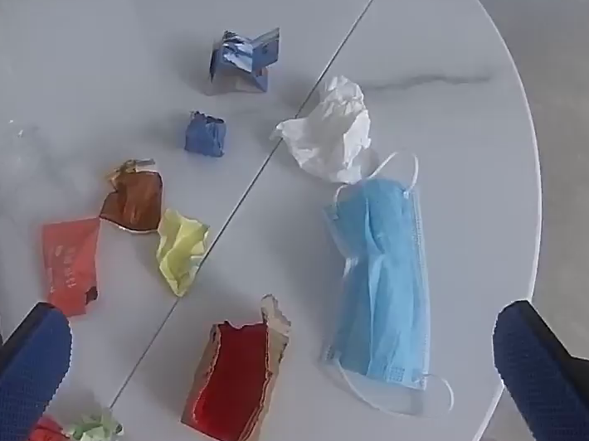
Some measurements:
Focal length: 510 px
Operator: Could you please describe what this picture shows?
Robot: Assorted litter, including crumpled papers, torn wrappers and a disposable mask, is scattered on a pale tabletop, with two dark blue gripper fingers at the lower edges.
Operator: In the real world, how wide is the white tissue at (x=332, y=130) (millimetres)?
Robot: About 75 millimeters
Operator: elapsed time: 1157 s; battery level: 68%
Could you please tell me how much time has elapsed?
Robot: The elapsed time is 1157 seconds.
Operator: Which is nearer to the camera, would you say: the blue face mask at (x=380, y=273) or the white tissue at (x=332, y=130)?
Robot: The blue face mask
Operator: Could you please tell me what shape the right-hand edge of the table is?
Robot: Smoothly curved
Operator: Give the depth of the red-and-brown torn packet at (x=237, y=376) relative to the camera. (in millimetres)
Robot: About 287 millimeters
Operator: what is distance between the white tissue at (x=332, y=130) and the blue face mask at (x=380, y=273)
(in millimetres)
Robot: About 146 millimeters
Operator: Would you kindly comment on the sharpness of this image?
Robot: Slightly soft and grainy
